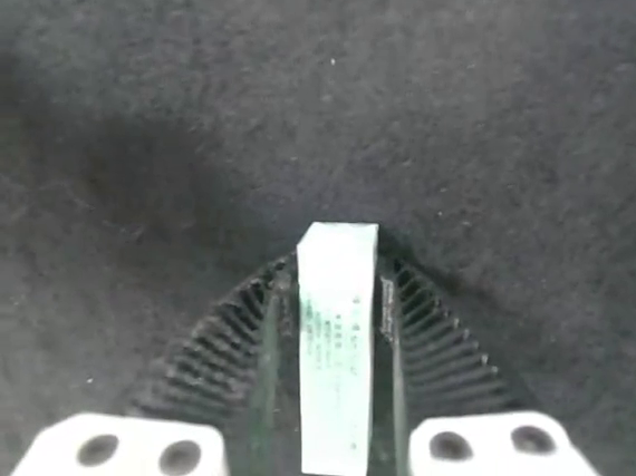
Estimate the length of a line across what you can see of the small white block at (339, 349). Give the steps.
Actual size ≈ 1.8 cm
Edge pixels: (299, 348), (373, 350)
Apparent size = sqrt((373 - 299)^2 + (350 - 348)^2) = 74 px
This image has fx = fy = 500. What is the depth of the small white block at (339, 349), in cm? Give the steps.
Distance from the camera = focal length * actual size / apparent size = 500 * 1.8 / 74 = 12.2 cm
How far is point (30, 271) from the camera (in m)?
0.133
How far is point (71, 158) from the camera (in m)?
0.123
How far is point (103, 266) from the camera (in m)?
0.131
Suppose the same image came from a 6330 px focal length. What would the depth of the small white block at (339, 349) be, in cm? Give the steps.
Distance from the camera = focal length * actual size / apparent size = 6330 * 1.8 / 74 = 154.0 cm
